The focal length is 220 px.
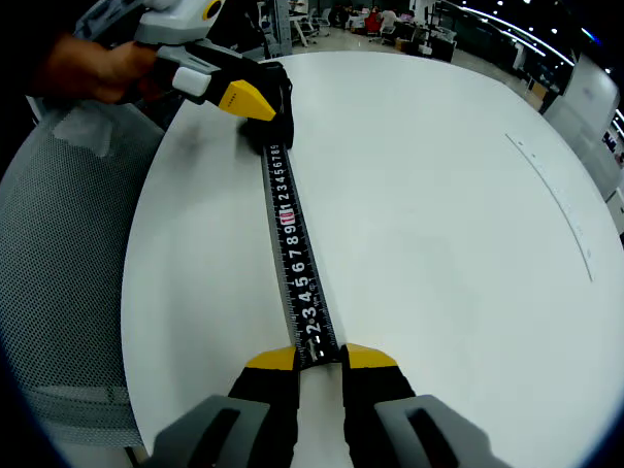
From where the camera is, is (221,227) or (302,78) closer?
(221,227)

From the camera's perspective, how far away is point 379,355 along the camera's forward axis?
3.45 inches

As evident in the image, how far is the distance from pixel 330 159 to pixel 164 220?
176mm

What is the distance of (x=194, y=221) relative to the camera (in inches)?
6.99

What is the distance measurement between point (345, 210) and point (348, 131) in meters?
0.113

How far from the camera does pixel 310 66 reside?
1.205ft

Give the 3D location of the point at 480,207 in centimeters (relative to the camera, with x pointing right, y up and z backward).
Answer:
(16.4, 2.8, -16.6)

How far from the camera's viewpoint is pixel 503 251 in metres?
0.142

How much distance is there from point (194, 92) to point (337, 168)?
14.8 cm

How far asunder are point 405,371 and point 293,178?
168mm

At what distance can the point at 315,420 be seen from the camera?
98mm

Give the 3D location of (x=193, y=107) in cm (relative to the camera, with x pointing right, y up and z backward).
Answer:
(-22.5, 23.9, -31.5)

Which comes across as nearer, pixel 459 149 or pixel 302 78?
pixel 459 149

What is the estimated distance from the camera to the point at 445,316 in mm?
123

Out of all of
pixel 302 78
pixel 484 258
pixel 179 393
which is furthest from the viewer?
pixel 302 78

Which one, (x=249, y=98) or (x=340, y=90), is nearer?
(x=249, y=98)

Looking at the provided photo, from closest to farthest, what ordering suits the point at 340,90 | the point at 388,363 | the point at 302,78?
1. the point at 388,363
2. the point at 340,90
3. the point at 302,78

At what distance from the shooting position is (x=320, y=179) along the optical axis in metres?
0.189

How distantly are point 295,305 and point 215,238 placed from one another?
0.091 m

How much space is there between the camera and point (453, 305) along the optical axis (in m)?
0.126

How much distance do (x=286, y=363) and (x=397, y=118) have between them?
0.291 m

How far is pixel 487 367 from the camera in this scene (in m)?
0.098

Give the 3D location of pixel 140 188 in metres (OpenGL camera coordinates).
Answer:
(-0.228, 0.063, -0.219)
